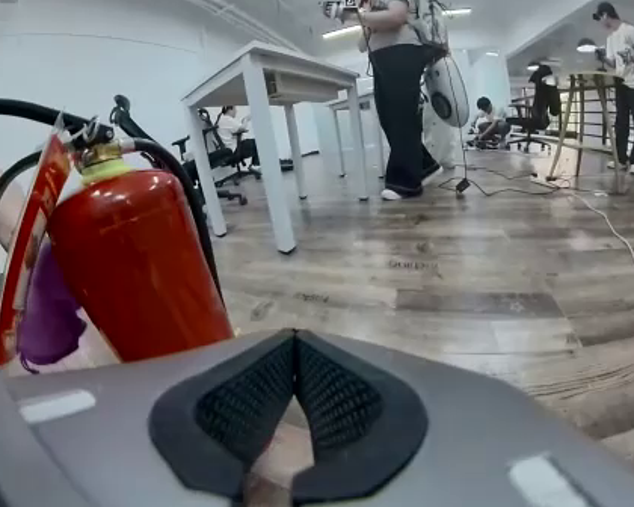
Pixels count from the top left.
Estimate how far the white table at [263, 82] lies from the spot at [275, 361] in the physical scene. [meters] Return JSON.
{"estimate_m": 0.824}
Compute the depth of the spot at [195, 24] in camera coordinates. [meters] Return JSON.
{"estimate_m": 2.071}
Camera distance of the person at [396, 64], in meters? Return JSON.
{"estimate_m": 0.912}
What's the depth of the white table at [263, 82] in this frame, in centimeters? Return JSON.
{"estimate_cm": 62.0}
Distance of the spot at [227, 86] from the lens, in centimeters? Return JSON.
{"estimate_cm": 71.3}
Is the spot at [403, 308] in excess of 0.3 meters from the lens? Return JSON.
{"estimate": true}
